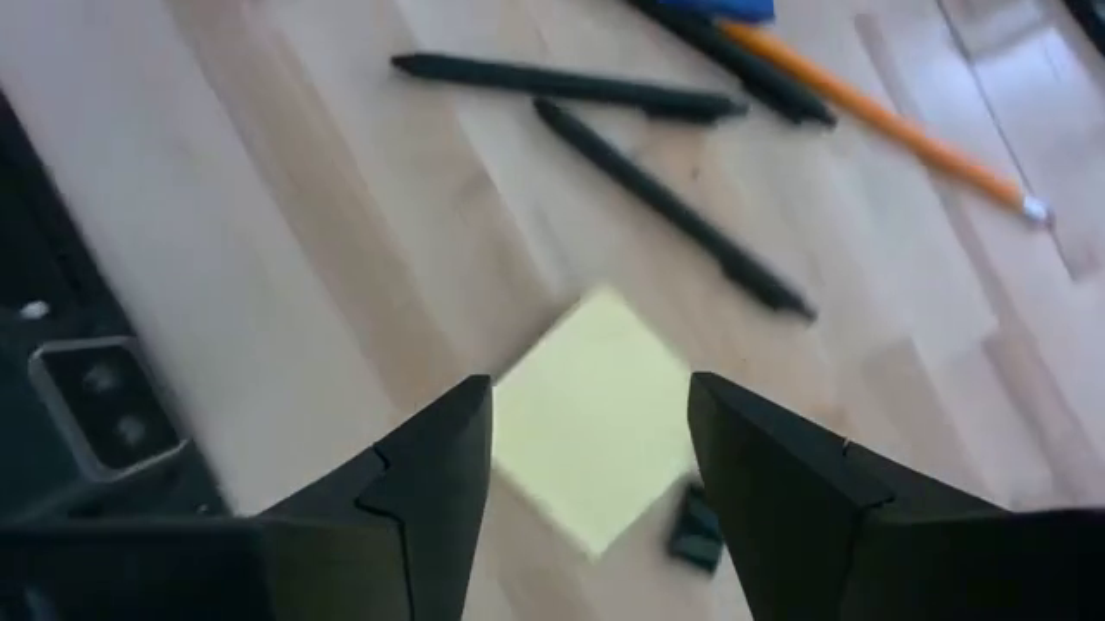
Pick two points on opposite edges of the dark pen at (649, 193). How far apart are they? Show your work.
Actual size ~ 14.0 cm
Endpoints: (535, 100), (799, 315)
Size in pixels = sqrt((799 - 535)**2 + (315 - 100)**2) = 340 px
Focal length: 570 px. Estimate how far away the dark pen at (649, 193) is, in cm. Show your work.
Distance = focal length * actual size / size in pixels = 570 * 14.0 / 340 = 23.5 cm
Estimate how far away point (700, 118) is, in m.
0.234
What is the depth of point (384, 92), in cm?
21.8
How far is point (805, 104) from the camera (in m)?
0.237
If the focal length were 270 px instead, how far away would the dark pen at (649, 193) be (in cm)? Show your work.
Distance = focal length * actual size / size in pixels = 270 * 14.0 / 340 = 11.1 cm
